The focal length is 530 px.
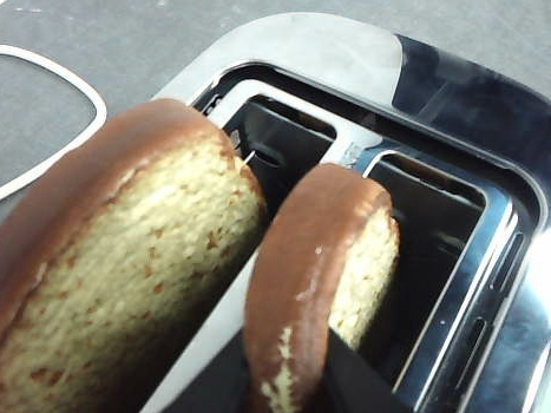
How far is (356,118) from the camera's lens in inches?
7.42

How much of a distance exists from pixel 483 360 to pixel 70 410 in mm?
109

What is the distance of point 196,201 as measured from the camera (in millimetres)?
153

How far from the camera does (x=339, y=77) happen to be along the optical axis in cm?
19.5

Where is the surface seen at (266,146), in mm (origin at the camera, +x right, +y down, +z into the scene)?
(-4, -23, 208)

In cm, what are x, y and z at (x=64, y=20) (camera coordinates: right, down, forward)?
(-19.6, -17.3, 50.5)

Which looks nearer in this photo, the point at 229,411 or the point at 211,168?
the point at 229,411

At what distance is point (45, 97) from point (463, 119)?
1.238 ft

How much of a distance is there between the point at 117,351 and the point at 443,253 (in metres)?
0.106

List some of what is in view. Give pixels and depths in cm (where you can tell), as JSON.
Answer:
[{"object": "bread", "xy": [325, 242], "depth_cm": 9.8}, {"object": "white cable", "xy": [0, 50]}]

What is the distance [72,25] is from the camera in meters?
0.500

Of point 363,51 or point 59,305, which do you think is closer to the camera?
point 59,305

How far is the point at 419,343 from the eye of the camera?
0.144m

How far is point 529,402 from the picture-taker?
0.136m

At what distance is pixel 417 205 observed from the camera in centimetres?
18.2

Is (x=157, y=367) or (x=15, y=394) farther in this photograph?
(x=157, y=367)

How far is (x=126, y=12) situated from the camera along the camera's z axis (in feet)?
1.666

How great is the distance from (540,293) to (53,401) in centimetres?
13.3
